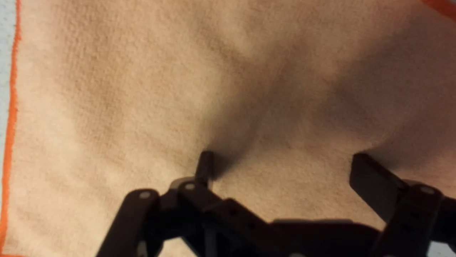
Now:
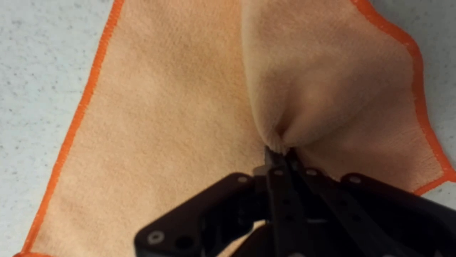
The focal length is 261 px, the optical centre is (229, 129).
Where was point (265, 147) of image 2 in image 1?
moved
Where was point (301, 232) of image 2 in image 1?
on the gripper
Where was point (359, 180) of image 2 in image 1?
on the gripper
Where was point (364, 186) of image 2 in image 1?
on the gripper
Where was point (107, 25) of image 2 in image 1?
out of view
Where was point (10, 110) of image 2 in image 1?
out of view
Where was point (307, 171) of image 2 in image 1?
on the gripper
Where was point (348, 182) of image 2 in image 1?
on the gripper
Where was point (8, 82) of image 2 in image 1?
out of view
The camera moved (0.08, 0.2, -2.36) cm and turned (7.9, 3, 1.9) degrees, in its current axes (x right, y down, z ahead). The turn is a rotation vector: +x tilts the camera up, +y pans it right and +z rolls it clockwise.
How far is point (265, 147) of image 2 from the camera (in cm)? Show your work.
In image 1: it moved, so can't triangulate
Depth by eye ~ 16.7 cm
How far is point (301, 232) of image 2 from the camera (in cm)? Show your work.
In image 1: it moves with the camera, so can't triangulate
Depth by eye ~ 8.0 cm
